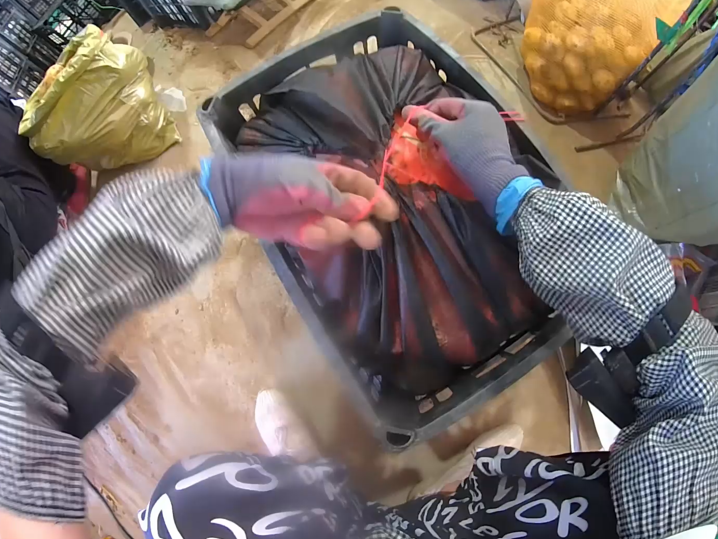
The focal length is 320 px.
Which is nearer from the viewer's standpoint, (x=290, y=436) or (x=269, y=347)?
(x=290, y=436)

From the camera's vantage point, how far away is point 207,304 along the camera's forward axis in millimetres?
618

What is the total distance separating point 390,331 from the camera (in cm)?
31.2

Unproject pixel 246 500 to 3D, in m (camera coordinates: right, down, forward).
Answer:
(-0.069, 0.143, 0.152)

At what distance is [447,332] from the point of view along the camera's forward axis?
31.5 cm

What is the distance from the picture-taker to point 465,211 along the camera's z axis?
11.87 inches

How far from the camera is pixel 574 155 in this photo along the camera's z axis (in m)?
0.61

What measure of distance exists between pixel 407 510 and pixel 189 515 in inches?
14.16

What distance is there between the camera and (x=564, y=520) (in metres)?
0.15

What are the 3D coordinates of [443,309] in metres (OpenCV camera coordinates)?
(0.085, 0.040, 0.314)

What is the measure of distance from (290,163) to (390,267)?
0.13 m

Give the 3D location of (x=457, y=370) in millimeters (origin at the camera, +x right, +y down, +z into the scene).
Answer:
(109, 109, 327)

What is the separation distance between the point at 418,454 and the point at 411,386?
30.5cm

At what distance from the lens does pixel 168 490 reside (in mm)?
136

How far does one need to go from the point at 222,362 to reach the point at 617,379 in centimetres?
64.9

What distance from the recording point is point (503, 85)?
2.120ft

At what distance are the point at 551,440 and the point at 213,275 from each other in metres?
0.80

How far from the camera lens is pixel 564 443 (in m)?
0.51

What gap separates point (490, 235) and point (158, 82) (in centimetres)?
109.3
